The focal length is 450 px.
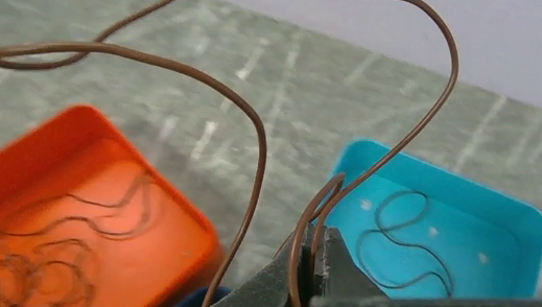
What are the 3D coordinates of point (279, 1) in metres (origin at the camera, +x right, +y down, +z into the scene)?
(0.011, -0.170, 0.524)

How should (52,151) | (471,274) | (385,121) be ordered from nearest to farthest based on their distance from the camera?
(471,274), (52,151), (385,121)

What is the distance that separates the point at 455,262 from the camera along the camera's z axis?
0.38 m

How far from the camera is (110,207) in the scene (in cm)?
42.3

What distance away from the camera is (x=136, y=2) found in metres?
0.56

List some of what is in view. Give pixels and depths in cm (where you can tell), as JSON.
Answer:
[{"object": "brown-black cable", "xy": [261, 135]}, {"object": "teal tray", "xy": [513, 219], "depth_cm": 37.5}]

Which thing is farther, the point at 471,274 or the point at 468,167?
the point at 468,167

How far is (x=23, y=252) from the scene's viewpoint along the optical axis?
40.7 centimetres

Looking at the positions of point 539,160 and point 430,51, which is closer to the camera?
point 539,160

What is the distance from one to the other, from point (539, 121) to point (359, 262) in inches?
10.29

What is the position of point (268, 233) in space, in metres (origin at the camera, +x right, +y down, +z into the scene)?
(-0.001, 0.072, 0.408)

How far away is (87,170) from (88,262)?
0.09 meters

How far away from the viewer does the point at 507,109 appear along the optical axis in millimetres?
469

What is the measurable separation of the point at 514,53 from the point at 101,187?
1.377 ft

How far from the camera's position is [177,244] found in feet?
1.32

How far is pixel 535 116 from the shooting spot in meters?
0.46

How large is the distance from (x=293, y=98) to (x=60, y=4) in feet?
0.96

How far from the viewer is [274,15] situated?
543 mm
